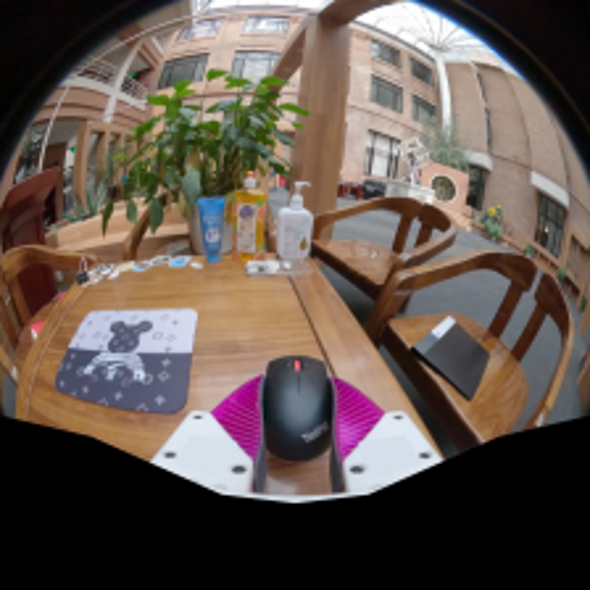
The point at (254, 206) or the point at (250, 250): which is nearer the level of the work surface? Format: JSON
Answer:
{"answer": "point at (250, 250)"}
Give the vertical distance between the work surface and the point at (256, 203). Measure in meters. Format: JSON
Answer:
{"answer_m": 0.147}
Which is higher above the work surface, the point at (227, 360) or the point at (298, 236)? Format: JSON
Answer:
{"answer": "point at (298, 236)"}
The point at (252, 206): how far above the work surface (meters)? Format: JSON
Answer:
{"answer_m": 0.142}
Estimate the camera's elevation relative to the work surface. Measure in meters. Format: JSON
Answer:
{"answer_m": 0.233}
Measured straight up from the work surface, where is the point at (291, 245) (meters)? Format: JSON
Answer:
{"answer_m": 0.042}
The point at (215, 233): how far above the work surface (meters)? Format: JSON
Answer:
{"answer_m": 0.072}
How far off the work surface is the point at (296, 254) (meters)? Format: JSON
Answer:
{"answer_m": 0.018}
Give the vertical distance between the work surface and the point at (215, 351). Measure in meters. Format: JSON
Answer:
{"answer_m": 0.000}
